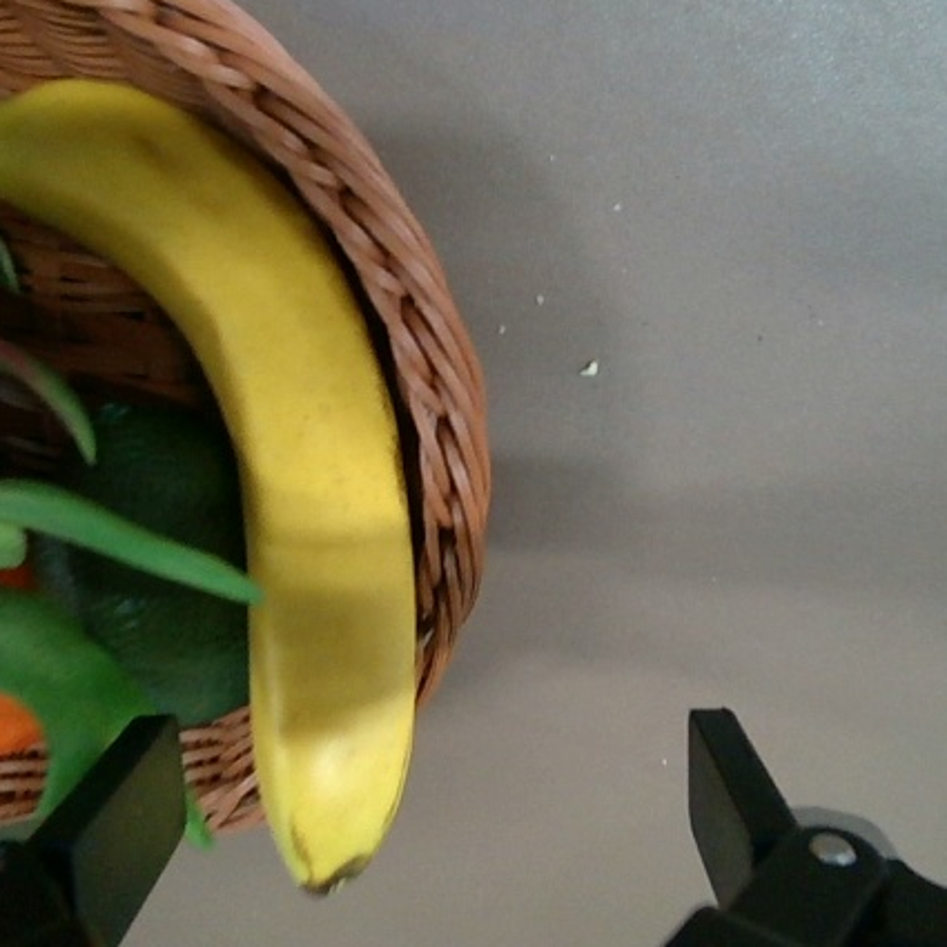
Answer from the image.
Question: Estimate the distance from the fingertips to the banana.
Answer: 12.7 cm, roughly.

